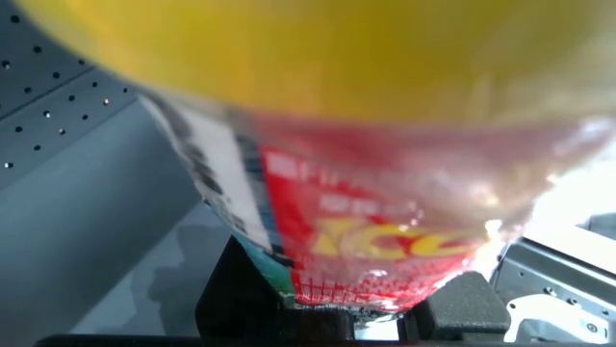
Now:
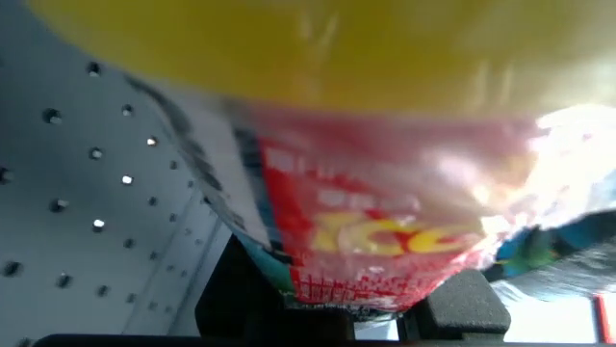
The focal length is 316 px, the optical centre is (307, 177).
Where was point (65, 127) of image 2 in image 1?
out of view
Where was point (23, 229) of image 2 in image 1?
out of view
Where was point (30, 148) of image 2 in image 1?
out of view
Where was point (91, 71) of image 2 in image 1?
out of view
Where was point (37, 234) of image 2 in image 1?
out of view
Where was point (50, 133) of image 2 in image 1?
out of view
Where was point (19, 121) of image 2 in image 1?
out of view
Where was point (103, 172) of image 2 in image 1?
out of view
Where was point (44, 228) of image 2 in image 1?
out of view
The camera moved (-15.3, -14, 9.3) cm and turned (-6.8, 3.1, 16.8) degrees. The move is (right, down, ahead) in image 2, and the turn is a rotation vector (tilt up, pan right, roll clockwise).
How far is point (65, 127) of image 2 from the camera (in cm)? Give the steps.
Match in image 1: out of view, so can't triangulate
Depth ≈ 11.7 cm
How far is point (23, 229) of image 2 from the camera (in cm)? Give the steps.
Match in image 1: out of view, so can't triangulate
Depth ≈ 11.0 cm
